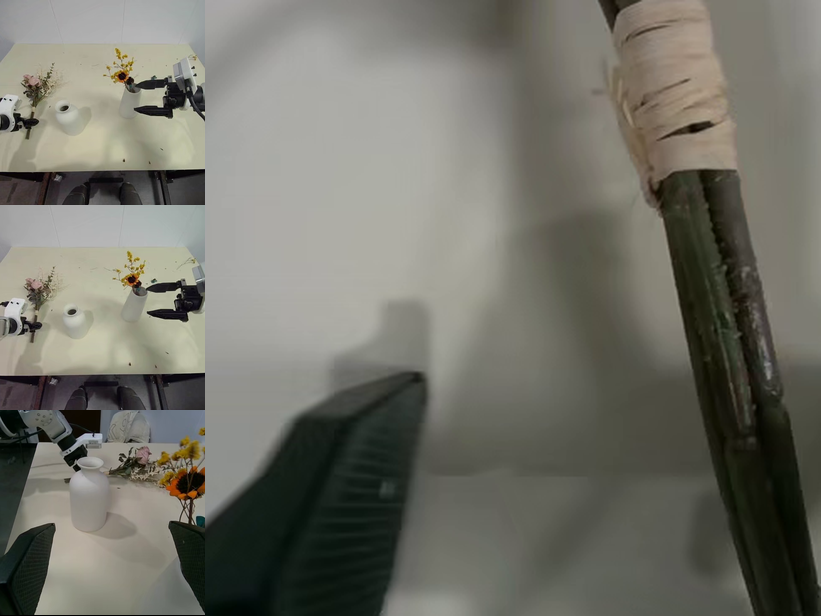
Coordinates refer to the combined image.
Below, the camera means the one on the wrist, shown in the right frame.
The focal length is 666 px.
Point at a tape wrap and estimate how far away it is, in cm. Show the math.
Pixel: (672, 94)
Edge pixels: (645, 0), (688, 169)
Size in pixels = sqrt((688 - 645)^2 + (169 - 0)^2) = 174 px
Actual size: about 2.2 cm
Depth = focal length * actual size / size in pixels = 666 * 2.2 / 174 = 8.4 cm
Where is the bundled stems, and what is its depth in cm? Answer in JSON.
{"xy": [736, 392], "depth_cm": 8.5}
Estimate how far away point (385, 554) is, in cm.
8.4
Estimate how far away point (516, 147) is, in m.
0.109
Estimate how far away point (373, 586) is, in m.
0.080
